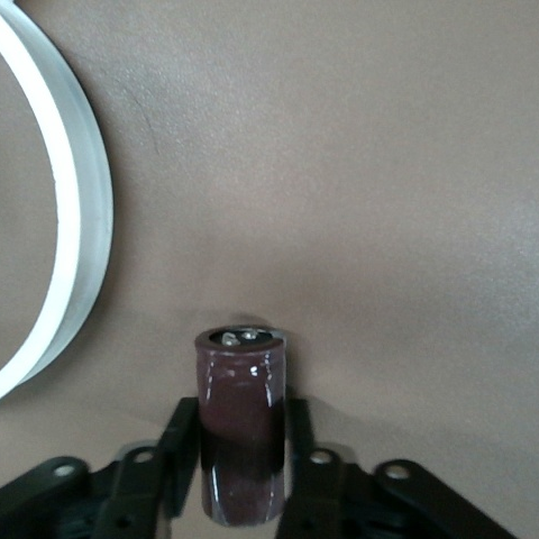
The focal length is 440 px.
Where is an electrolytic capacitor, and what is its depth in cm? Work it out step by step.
Location: (240, 421)
Endpoints: (202, 426), (284, 426)
Span in the image = 284 - 202 = 82 px
Physical span ≈ 2.7 cm
Depth = focal length · physical span / span in the image = 440 · 2.7 / 82 = 14.5 cm
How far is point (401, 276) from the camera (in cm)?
14.9
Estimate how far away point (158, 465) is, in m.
0.113
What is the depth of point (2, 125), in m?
0.153
